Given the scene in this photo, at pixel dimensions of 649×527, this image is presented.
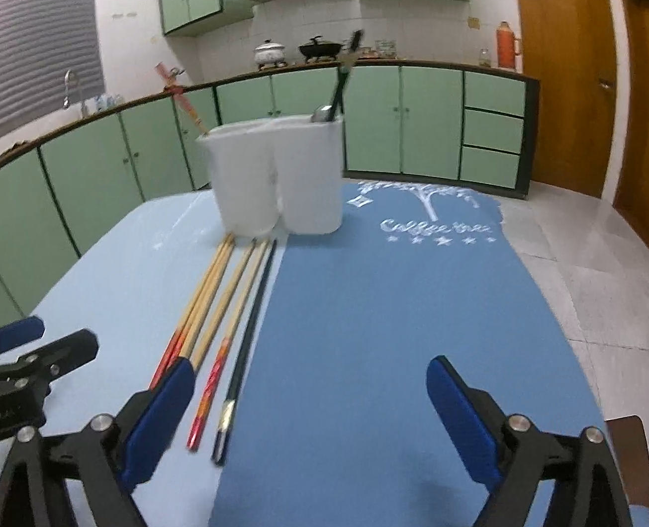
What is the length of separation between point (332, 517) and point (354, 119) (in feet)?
6.280

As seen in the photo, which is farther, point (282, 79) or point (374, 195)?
point (282, 79)

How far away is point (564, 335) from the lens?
0.187m

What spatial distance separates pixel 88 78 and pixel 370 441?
94.91 inches

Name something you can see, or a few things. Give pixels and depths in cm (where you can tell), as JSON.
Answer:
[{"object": "black chopstick", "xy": [251, 331], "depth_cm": 22.0}, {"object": "darker blue mat", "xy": [385, 331], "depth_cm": 21.3}, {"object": "dark stick", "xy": [345, 73], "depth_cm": 22.2}, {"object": "spoon", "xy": [323, 114]}]

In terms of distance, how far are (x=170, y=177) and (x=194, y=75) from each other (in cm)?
135.5

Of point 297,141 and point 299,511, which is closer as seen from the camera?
point 299,511

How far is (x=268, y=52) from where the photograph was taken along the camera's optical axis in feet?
5.847

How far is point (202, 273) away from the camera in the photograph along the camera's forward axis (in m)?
0.291

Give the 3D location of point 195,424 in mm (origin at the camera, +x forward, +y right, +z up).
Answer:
(152, -77, -96)

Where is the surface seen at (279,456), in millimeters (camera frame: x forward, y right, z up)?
(141, -24, -105)

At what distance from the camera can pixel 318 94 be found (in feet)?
5.564

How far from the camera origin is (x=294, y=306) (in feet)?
0.796

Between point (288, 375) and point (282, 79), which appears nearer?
point (288, 375)

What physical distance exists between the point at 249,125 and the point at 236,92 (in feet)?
6.257

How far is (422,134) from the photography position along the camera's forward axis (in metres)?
1.637

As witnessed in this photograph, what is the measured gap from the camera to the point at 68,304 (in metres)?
0.263

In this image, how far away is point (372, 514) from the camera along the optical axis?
4.34 inches
